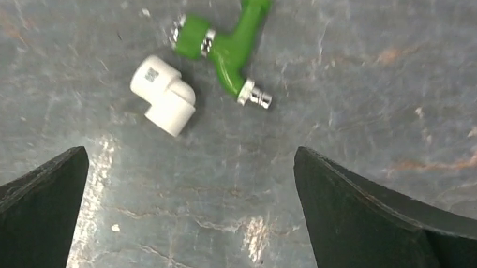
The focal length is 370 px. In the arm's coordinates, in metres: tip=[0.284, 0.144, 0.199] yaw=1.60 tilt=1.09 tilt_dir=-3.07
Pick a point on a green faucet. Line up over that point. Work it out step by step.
Green faucet: pixel (224, 49)
Spot straight below the gripper: (211, 172)
Gap right in the picture: about 0.014 m
Gap up in the picture: about 0.104 m
Picture right, in the arm's axes = (cos(yaw), sin(yaw)) = (cos(1.60), sin(1.60)) = (-0.029, 1.000)
Picture up, in the arm's axes = (-sin(yaw), cos(yaw)) = (-1.000, -0.029)
Move = gap right * picture right + gap up * picture up = 0.014 * (-0.029, 1.000) + 0.104 * (-1.000, -0.029) = (-0.104, 0.011) m
New position = tip + move = (0.284, 0.144) + (-0.104, 0.011) = (0.180, 0.155) m
Distance to move = sqrt((-0.104)^2 + 0.011^2) = 0.105 m
Lined up already (within 0.02 m)? 0.105 >= 0.02, so no
